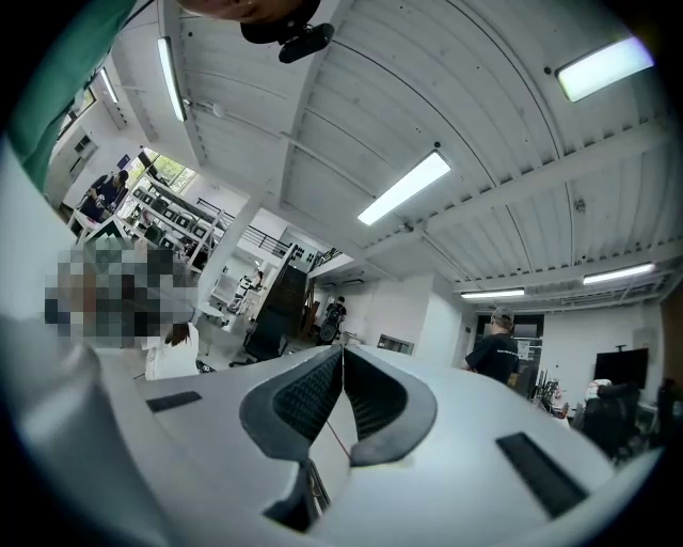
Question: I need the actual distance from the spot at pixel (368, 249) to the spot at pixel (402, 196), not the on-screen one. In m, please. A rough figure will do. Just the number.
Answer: 2.0

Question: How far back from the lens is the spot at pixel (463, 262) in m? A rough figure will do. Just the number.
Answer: 2.5

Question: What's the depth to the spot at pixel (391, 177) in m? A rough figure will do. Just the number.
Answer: 1.7

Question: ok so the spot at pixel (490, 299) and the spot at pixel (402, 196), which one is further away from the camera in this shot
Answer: spot at pixel (490, 299)

